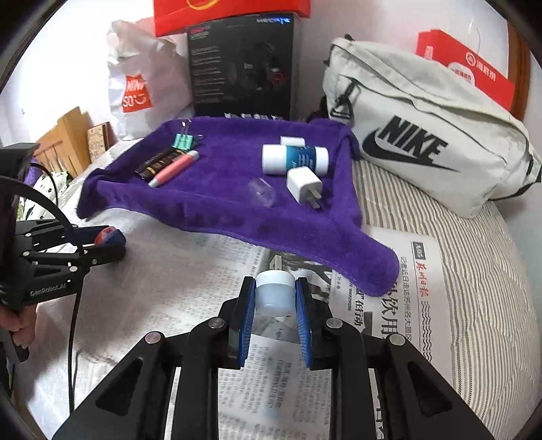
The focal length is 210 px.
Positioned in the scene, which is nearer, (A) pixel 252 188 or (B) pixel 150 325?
(B) pixel 150 325

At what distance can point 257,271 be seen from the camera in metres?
0.17

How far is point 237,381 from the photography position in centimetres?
10.6

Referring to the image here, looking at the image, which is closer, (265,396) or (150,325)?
(265,396)

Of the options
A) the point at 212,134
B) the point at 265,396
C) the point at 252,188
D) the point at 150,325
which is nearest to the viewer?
the point at 265,396

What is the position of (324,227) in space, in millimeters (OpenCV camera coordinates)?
(36, -1, 150)

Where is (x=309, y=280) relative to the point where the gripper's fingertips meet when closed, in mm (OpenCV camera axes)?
(26, 4, 32)

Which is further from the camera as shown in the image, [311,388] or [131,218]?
[131,218]

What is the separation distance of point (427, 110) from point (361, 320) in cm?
26.3

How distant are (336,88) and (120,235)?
0.34 meters

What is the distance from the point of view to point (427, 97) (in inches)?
7.39

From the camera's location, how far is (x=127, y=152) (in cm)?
25.8

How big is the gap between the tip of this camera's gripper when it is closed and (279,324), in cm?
3.2

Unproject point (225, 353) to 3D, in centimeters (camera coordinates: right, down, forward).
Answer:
(-1.9, 4.7, 6.7)

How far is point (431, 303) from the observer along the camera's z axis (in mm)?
137

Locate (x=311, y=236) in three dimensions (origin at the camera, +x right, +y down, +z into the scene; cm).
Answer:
(2.8, 0.5, 15.6)

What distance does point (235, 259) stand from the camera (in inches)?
6.87

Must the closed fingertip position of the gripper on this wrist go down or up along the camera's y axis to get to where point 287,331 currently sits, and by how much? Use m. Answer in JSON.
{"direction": "down", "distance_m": 0.035}

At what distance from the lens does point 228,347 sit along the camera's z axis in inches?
2.68

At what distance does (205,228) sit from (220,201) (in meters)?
0.04

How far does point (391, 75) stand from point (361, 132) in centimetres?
10.6

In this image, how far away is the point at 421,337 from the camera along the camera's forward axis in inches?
4.66

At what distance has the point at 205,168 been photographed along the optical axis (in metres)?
0.26

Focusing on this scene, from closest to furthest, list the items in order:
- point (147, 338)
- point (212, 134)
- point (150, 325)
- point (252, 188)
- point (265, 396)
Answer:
point (147, 338)
point (265, 396)
point (150, 325)
point (252, 188)
point (212, 134)

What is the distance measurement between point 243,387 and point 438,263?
0.20 meters

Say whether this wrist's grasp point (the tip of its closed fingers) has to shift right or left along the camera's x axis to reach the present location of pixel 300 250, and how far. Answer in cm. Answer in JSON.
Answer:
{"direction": "right", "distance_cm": 2.0}

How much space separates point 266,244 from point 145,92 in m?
0.38
